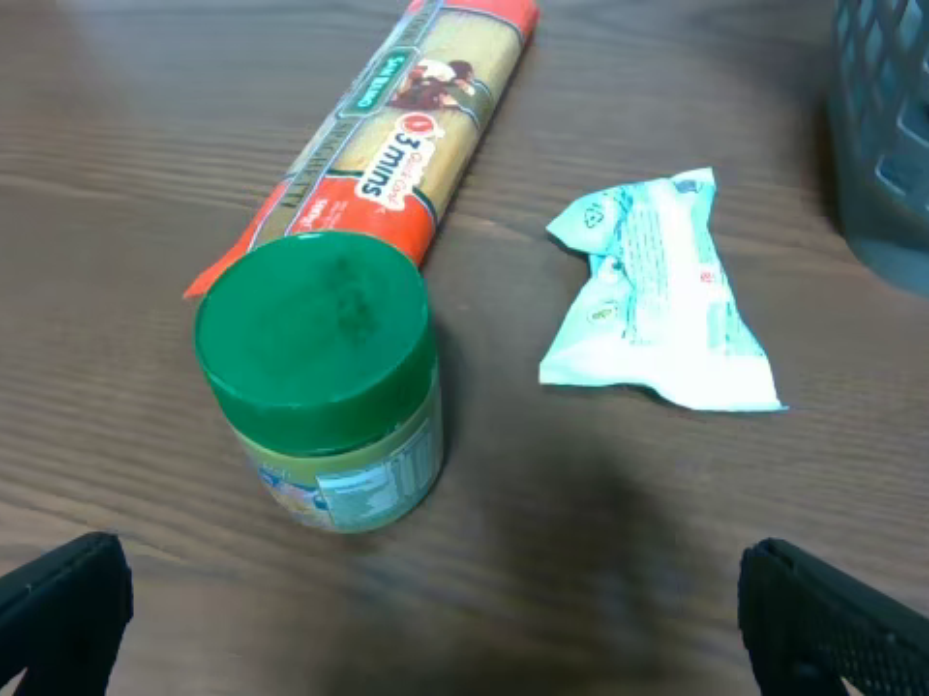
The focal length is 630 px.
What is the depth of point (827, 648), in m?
0.074
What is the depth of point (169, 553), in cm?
21.7
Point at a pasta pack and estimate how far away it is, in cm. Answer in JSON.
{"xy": [370, 182], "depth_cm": 28.5}
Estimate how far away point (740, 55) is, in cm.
40.8
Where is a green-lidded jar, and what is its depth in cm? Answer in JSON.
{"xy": [314, 319], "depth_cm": 17.1}
